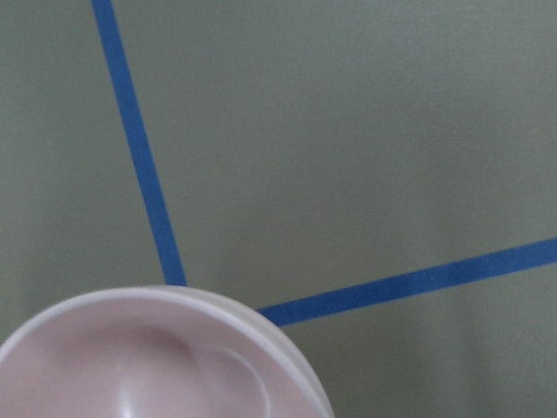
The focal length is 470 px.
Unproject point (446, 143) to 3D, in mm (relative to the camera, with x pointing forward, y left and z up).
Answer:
(198, -72, 28)

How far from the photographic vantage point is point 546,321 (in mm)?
191

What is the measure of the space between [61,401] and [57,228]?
8.4cm

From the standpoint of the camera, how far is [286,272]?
0.696 feet

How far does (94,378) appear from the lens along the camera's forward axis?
0.192 m

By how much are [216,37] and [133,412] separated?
0.169 metres

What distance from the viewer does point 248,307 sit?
210 millimetres

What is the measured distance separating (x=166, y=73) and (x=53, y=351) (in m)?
0.130

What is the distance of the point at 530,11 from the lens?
0.628 ft

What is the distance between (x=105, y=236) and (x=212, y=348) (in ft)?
0.256

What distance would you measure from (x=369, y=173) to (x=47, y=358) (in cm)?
14.9

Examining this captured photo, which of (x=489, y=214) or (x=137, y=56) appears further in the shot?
(x=137, y=56)

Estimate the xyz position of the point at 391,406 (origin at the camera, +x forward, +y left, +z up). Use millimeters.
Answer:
(203, -49, -86)

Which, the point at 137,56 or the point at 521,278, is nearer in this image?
the point at 521,278

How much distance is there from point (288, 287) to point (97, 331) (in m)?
0.081

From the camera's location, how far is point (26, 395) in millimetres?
179

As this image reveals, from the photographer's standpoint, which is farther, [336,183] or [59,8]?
[59,8]

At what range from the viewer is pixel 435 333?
20.0cm

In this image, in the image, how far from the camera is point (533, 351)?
0.192 metres

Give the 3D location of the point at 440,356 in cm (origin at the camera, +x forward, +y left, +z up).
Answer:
(19.9, -7.0, -6.4)

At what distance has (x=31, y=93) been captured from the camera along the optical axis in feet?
0.773
